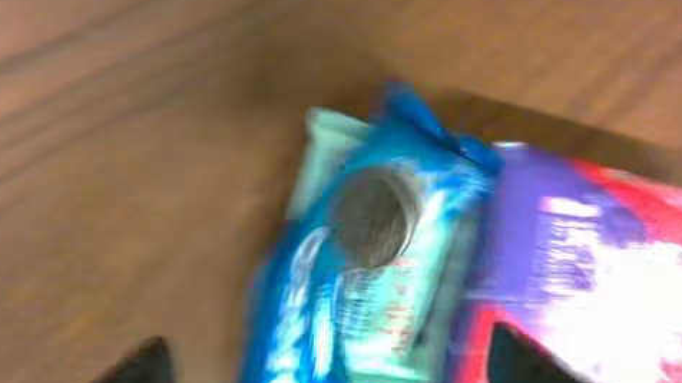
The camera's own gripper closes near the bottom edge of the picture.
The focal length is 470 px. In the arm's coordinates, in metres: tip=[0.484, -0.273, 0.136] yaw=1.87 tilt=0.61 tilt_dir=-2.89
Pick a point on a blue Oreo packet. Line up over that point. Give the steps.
Blue Oreo packet: at (303, 320)
Where the gripper would land: (310, 329)
Error right in the image ≈ -0.003 m
Error up in the image ≈ 0.003 m
Image right, in the arm's axes = (cos(yaw), sin(yaw)) = (cos(1.87), sin(1.87)) = (-0.295, 0.956)
Image up, in the arm's axes = (-sin(yaw), cos(yaw)) = (-0.956, -0.295)
Move = error right * image right + error up * image up = -0.003 * (-0.295, 0.956) + 0.003 * (-0.956, -0.295) = (-0.002, -0.004) m
Target = tip + move = (0.484, -0.273) + (-0.002, -0.004) = (0.482, -0.277) m
Length of the move = sqrt((-0.002)^2 + (-0.004)^2) = 0.004 m
Already lined up (within 0.02 m)? 0.004 < 0.02, so yes
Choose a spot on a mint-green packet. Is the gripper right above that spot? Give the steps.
Mint-green packet: at (394, 319)
Where the gripper would land: (310, 329)
Error right in the image ≈ 0.036 m
Error up in the image ≈ 0.004 m
Image right, in the arm's axes = (cos(yaw), sin(yaw)) = (cos(1.87), sin(1.87)) = (-0.295, 0.956)
Image up, in the arm's axes = (-sin(yaw), cos(yaw)) = (-0.956, -0.295)
Move = error right * image right + error up * image up = 0.036 * (-0.295, 0.956) + 0.004 * (-0.956, -0.295) = (-0.014, 0.033) m
Target = tip + move = (0.484, -0.273) + (-0.014, 0.033) = (0.470, -0.240) m
Length of the move = sqrt((-0.014)^2 + 0.033^2) = 0.036 m
Lined up (within 0.02 m)? 0.036 >= 0.02, so no
